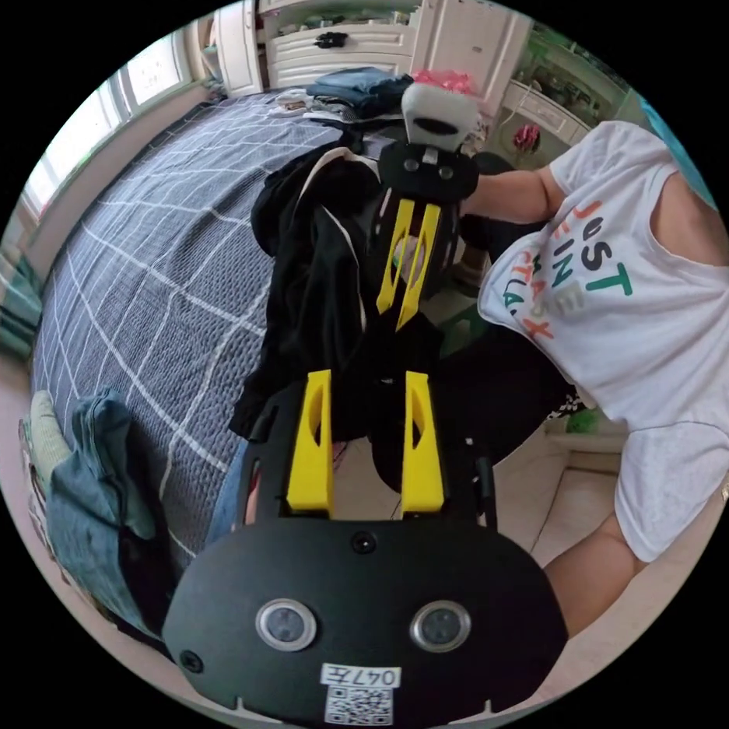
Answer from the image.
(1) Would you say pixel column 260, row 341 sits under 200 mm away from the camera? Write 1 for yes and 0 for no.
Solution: 0
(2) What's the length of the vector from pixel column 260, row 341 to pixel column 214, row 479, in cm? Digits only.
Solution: 20.1
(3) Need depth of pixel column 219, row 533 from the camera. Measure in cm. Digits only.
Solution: 20.7
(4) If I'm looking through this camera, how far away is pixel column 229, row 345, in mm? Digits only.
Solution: 281
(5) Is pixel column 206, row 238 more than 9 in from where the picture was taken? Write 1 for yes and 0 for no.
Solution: 1
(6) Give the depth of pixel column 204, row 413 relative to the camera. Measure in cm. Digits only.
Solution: 25.6
